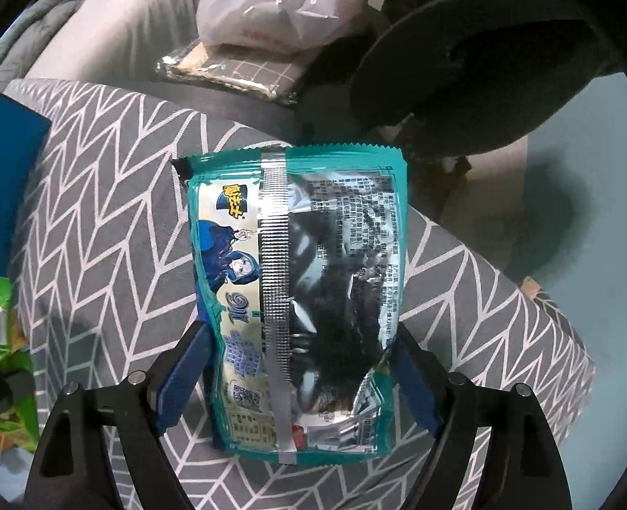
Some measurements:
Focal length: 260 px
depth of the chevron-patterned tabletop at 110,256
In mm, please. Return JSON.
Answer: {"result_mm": 128}
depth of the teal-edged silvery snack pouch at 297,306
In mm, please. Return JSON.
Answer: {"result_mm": 107}
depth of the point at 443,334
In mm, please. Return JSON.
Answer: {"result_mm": 137}
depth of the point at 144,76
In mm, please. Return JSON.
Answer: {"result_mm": 271}
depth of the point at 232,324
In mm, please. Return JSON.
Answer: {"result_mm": 107}
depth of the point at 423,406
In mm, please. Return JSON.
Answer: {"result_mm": 70}
